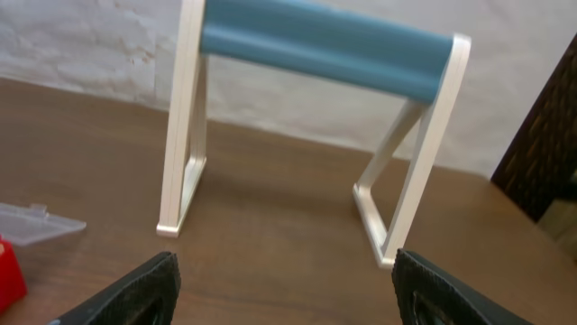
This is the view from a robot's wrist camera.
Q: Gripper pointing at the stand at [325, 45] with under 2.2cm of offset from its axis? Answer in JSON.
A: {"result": false}
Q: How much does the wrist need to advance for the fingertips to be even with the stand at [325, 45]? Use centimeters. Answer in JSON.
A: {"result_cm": 25.6}
